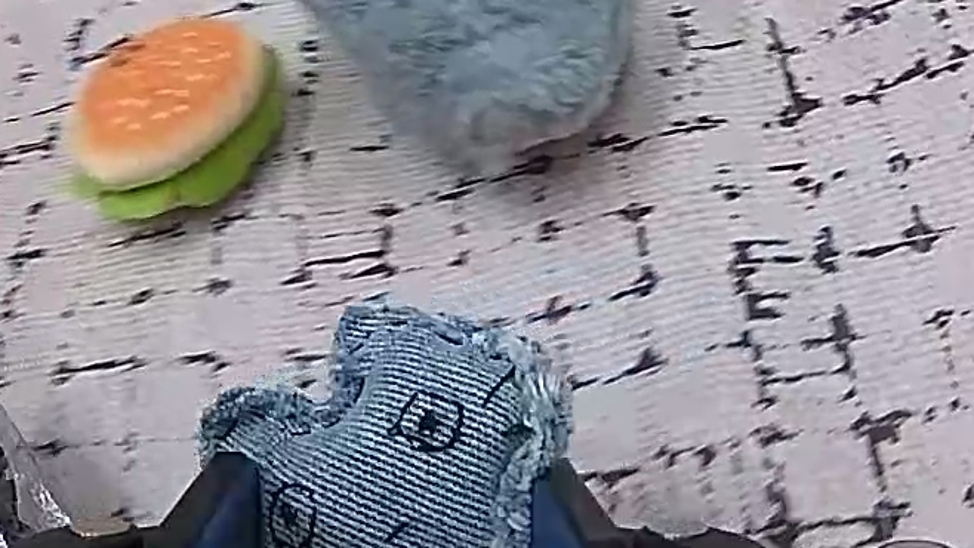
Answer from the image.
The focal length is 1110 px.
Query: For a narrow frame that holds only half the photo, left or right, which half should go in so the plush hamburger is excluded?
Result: Right
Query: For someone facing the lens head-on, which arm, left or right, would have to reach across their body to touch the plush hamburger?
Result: Left
